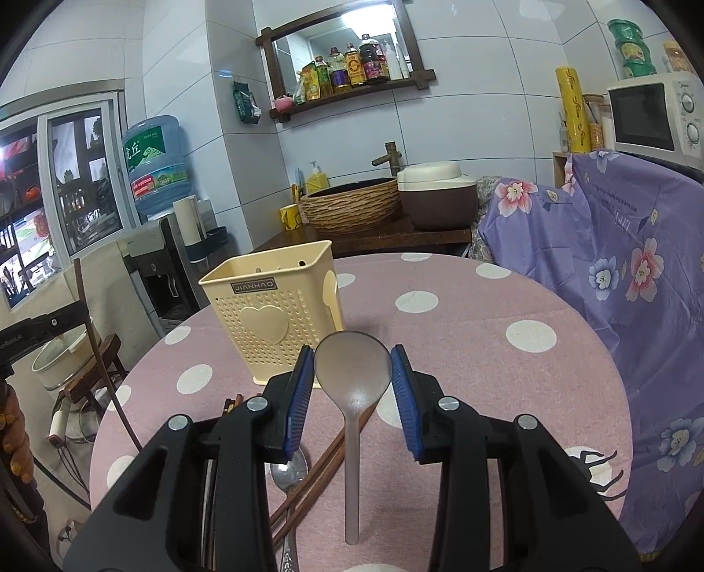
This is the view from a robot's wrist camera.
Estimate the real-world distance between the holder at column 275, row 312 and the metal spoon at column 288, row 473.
Roughly 6.1 inches.
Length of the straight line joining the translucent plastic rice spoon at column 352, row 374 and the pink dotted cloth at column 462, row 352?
Roughly 9.1 inches.
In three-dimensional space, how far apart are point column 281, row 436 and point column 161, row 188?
Roughly 42.2 inches.
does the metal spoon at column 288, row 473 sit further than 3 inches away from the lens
Yes.
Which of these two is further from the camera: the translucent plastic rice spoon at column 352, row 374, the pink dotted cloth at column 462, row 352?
The pink dotted cloth.
